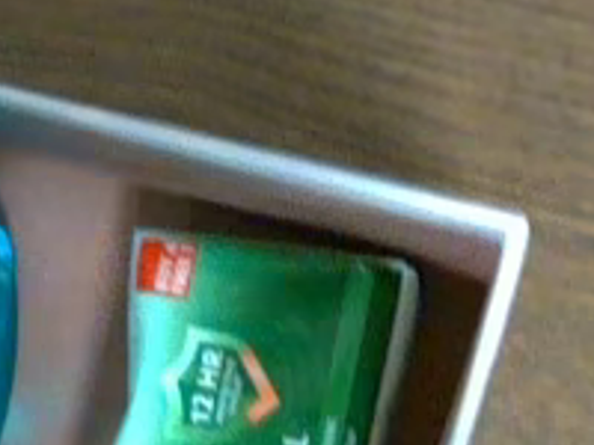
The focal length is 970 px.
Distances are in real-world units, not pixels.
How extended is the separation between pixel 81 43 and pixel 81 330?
0.07m

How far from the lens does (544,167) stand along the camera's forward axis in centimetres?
21.1

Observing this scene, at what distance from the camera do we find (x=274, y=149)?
8.65 inches

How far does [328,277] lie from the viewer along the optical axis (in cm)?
18.5

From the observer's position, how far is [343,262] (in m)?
0.18

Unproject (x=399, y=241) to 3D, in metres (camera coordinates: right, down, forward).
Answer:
(0.019, 0.004, 0.199)

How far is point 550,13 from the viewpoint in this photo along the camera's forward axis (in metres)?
0.21

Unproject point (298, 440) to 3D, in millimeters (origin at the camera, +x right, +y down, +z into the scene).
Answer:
(0, 40, 180)

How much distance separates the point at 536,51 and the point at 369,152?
0.04 m

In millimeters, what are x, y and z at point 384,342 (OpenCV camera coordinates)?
(15, 22, 184)

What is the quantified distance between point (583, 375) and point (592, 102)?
0.06 metres

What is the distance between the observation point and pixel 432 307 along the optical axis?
0.665 feet

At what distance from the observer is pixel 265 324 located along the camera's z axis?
0.605ft

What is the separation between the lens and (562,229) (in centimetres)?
20.9

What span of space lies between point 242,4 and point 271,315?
0.08m

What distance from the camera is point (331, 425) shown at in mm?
180

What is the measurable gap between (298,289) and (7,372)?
75 millimetres
